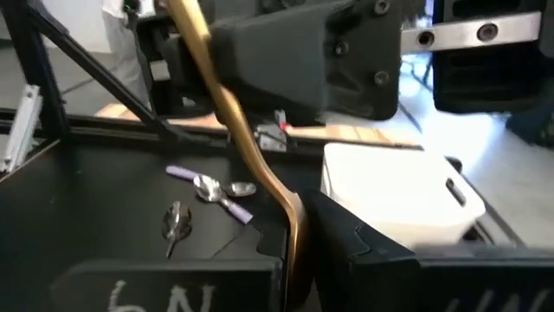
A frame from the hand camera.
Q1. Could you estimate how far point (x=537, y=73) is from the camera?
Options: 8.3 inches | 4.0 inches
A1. 4.0 inches

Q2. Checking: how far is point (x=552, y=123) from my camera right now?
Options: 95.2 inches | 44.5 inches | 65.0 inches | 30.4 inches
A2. 95.2 inches

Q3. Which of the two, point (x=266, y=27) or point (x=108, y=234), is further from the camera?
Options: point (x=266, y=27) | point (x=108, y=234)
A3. point (x=108, y=234)

